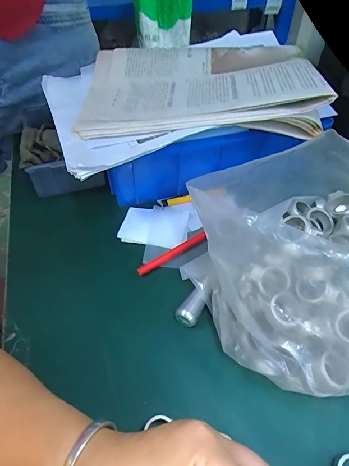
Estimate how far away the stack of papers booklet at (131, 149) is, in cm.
41.2
